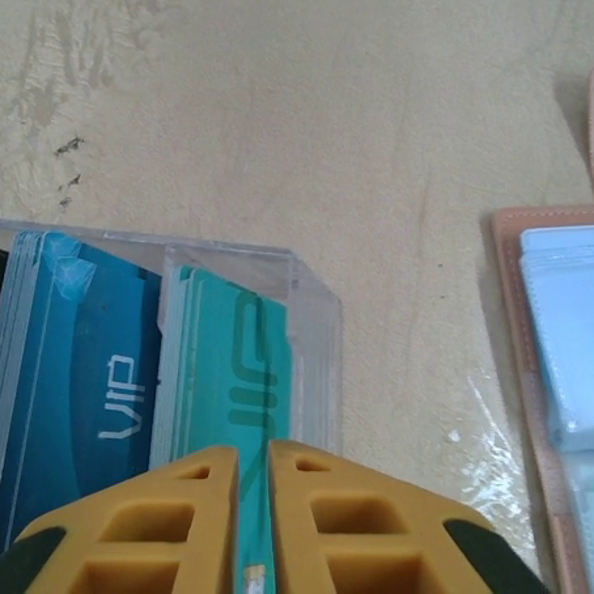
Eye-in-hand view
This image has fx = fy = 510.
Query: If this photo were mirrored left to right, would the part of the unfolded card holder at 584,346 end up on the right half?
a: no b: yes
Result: a: no
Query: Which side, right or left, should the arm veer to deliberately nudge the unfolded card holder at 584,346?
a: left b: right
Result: b: right
